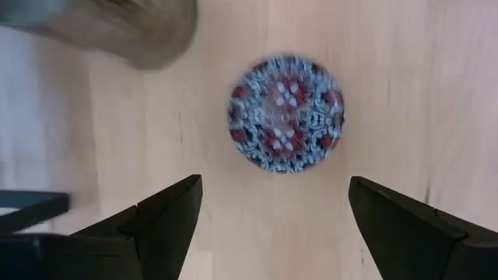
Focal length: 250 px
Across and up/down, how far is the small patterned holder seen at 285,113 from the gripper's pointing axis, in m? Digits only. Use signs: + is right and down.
[0.008, -0.025]
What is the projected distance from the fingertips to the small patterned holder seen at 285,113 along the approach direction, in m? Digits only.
0.031
